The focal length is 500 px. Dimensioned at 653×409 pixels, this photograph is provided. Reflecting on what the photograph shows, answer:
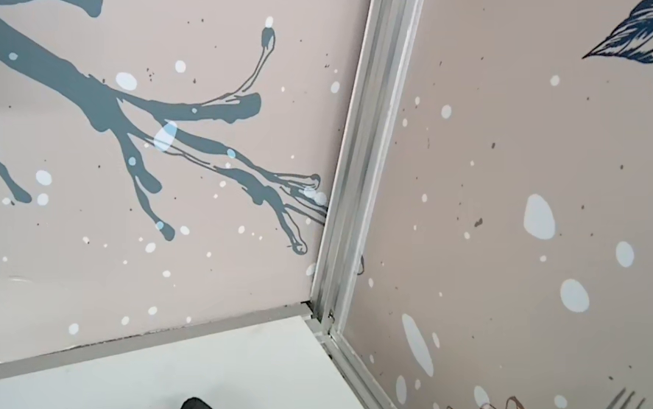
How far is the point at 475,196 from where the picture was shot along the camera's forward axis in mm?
462

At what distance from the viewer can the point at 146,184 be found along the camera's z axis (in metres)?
0.515

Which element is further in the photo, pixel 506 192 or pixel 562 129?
pixel 506 192

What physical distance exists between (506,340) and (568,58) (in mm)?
229

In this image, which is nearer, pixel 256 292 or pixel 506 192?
pixel 506 192

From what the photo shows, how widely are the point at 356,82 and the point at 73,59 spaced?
11.24 inches

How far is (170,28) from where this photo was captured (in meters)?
0.460

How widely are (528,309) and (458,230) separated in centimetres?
9.6

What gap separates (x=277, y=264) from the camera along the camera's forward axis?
65.2cm

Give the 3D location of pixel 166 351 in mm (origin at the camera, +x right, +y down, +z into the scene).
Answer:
(-166, 142, 517)

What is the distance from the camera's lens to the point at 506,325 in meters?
0.446

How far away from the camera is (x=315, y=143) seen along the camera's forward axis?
0.608m

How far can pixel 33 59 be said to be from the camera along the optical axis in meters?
0.414

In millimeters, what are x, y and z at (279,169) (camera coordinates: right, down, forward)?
(-57, -40, 597)

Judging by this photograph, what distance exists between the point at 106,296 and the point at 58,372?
0.289 ft

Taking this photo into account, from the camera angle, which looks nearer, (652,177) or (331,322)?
(652,177)

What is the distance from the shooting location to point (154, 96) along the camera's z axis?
1.578ft

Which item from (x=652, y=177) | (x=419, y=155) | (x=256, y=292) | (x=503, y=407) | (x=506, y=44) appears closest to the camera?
(x=652, y=177)

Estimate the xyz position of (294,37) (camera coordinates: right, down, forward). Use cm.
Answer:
(-3.5, -16.7, 52.6)

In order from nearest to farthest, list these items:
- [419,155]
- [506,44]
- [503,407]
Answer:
[506,44], [503,407], [419,155]

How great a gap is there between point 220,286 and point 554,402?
37.5cm

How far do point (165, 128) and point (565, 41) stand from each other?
1.217ft

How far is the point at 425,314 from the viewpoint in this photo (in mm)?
535
